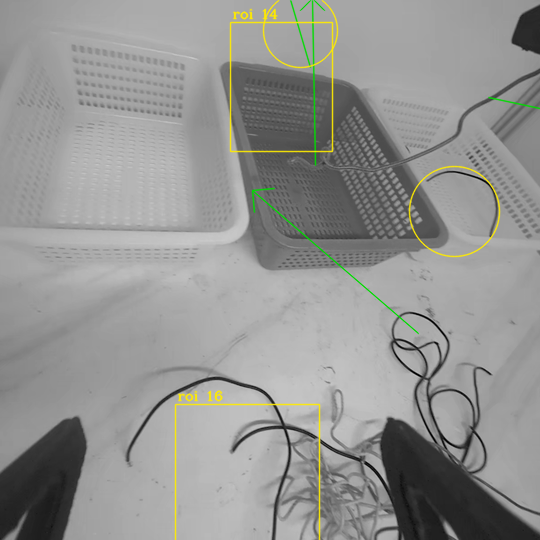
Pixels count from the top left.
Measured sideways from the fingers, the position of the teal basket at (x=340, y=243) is 120 mm right.
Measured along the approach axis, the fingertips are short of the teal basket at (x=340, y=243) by 252 mm.
